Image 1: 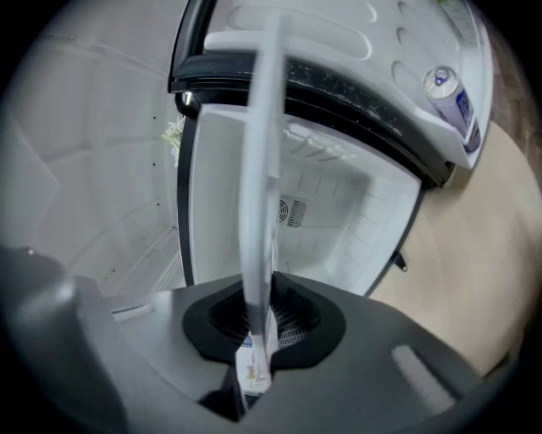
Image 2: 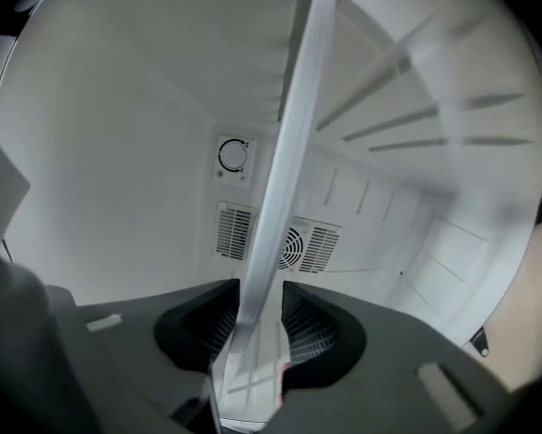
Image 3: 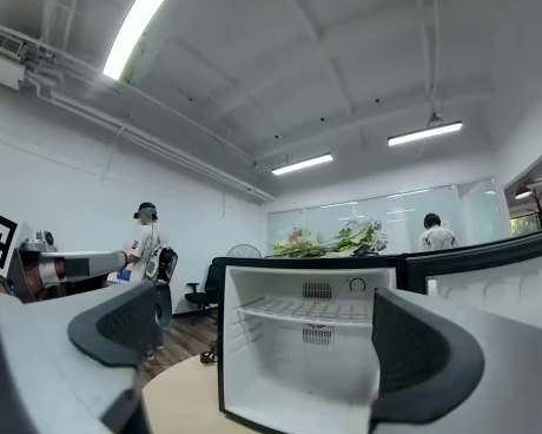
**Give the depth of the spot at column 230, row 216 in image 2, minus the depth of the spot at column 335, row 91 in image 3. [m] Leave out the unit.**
-2.45

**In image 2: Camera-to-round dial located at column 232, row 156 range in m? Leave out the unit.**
0.19

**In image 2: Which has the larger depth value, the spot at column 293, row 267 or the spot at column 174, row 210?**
spot at column 293, row 267

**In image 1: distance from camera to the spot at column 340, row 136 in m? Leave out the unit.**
0.15

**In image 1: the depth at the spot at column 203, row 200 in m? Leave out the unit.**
0.20

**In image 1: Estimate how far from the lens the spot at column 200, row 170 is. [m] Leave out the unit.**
0.17

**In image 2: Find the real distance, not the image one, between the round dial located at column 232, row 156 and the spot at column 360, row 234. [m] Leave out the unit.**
0.25

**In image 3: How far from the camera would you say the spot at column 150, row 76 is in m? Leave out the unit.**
2.09

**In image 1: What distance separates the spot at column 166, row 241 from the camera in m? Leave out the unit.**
2.89

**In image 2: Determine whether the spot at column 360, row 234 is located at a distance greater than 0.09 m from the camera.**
Yes

